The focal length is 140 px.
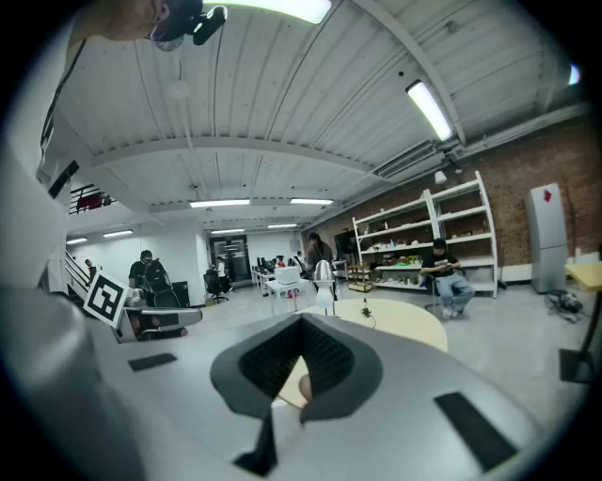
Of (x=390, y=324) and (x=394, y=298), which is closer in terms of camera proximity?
(x=390, y=324)

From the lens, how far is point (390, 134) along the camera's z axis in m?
1.747

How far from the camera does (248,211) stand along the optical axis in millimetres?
4323

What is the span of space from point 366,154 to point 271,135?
1771mm

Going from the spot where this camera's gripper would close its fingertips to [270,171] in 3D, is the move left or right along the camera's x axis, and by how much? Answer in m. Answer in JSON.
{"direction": "left", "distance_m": 0.609}

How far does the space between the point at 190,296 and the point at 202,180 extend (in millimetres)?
3458

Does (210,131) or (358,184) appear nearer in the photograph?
(210,131)

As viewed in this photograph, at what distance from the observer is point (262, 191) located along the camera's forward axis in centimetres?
323.0

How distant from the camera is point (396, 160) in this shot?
7.304 ft

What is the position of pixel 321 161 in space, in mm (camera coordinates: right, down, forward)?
(305, -1357, 2138)

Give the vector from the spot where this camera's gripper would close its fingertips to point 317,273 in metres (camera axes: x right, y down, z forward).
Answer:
(0.048, 0.031, 0.278)

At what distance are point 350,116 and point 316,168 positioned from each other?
125.0cm

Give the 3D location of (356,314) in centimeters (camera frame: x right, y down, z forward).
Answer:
(36.8, 48.1, 87.2)

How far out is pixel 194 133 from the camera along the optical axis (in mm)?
1249

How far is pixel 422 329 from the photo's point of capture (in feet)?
1.681

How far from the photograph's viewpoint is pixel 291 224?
545.5 centimetres

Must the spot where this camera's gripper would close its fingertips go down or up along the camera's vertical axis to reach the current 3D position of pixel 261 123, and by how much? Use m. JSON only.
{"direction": "up", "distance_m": 1.543}

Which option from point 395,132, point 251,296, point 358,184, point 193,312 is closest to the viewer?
point 193,312

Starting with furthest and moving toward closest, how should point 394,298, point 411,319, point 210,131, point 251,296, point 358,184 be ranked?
point 251,296
point 358,184
point 394,298
point 210,131
point 411,319

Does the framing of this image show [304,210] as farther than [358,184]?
Yes

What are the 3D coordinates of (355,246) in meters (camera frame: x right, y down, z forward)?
(1.567, 0.097, 4.102)

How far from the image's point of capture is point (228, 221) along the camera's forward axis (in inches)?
188.26

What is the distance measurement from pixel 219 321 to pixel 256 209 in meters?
3.246

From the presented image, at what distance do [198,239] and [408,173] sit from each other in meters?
6.064

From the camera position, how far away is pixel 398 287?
2.913 m

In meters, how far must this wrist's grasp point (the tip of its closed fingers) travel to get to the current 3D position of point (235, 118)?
2.054

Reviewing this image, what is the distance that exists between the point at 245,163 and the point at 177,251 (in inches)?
137.14
